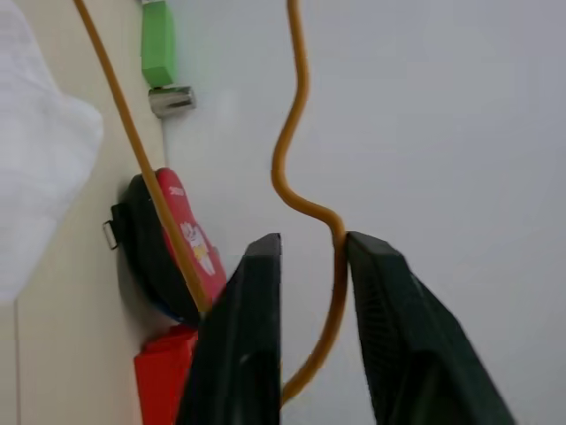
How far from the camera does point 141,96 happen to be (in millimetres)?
683

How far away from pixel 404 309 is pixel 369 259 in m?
0.01

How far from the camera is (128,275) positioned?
474mm

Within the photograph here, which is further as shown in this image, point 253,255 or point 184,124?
point 184,124

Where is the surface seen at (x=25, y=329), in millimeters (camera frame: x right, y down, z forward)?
(-209, 97, 282)

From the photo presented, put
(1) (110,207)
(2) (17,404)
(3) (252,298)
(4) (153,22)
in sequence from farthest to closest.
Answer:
(4) (153,22)
(1) (110,207)
(2) (17,404)
(3) (252,298)

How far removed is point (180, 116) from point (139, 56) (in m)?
0.14

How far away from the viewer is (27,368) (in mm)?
278

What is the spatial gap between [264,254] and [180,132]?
72.6cm

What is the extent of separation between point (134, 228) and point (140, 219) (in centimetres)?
1.4

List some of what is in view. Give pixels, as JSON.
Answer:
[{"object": "wire", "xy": [289, 132]}]

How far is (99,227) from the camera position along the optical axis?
42.3 centimetres

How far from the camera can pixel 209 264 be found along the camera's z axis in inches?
20.08

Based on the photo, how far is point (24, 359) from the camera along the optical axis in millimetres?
276

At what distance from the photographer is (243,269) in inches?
2.91

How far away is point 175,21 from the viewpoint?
776mm

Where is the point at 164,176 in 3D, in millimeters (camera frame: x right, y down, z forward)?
(-164, -51, 499)

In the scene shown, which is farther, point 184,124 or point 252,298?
point 184,124
